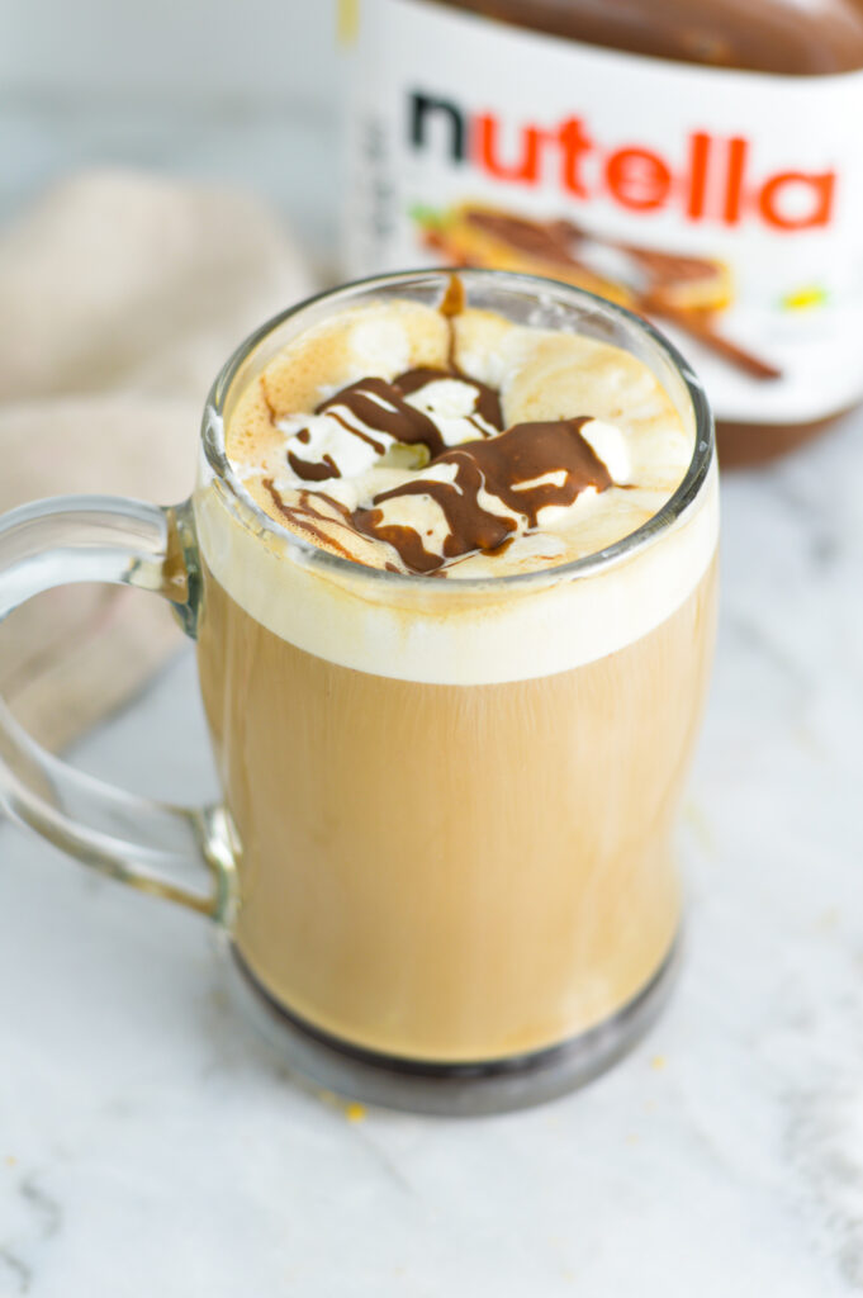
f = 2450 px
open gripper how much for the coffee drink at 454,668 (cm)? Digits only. 8.1
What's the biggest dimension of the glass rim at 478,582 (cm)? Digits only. 7.9
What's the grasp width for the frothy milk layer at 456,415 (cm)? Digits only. 8.0
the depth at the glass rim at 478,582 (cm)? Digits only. 36.2
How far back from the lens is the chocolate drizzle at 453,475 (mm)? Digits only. 380
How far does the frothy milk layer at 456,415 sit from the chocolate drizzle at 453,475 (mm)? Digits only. 22
